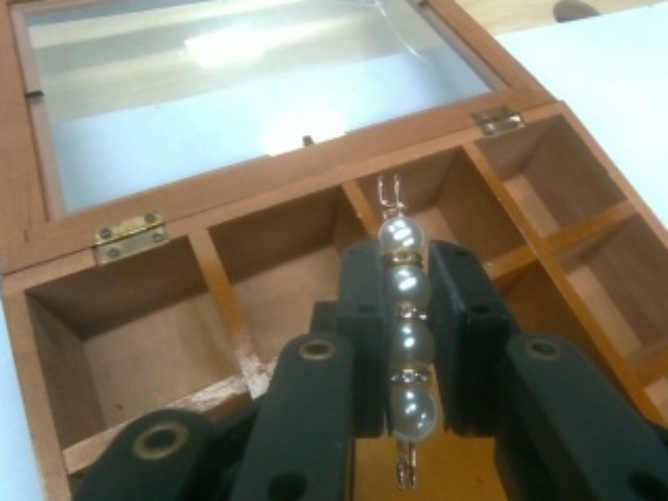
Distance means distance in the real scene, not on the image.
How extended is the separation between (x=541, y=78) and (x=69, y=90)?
11.75 inches

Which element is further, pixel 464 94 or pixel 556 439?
pixel 464 94

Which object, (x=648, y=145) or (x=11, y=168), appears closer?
(x=11, y=168)

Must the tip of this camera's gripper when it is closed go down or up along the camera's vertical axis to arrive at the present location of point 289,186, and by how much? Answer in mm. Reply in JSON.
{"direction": "up", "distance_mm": 33}

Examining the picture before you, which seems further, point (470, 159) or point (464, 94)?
point (464, 94)

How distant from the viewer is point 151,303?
0.675 feet

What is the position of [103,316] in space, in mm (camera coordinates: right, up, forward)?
(-97, -28, 197)

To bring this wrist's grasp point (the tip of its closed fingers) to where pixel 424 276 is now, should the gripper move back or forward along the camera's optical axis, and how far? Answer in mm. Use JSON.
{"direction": "back", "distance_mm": 18}

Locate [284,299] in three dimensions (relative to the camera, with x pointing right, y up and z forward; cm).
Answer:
(-2.3, -2.3, 21.8)

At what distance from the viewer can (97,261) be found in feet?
0.545

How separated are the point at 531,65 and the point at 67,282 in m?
0.310

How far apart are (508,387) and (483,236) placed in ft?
0.521

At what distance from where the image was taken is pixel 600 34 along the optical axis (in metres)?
0.337

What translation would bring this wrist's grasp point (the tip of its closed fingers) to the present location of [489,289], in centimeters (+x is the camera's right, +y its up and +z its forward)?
(1.2, -0.1, -2.9)

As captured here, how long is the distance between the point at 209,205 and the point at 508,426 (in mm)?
142

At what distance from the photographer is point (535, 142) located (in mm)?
240

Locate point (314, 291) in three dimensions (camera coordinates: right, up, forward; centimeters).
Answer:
(-0.9, -2.0, 22.2)

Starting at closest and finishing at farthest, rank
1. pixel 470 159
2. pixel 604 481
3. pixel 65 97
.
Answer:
1. pixel 604 481
2. pixel 470 159
3. pixel 65 97

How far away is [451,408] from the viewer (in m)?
0.075

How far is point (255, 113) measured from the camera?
0.265 m

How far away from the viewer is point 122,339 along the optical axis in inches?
7.94

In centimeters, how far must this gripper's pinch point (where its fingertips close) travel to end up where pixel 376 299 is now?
3.3

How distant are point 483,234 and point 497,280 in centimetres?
3.8

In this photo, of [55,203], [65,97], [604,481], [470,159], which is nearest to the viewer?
[604,481]

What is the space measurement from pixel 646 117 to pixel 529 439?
331 millimetres

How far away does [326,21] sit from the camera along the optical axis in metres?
0.310

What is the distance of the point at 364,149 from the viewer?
0.202 meters
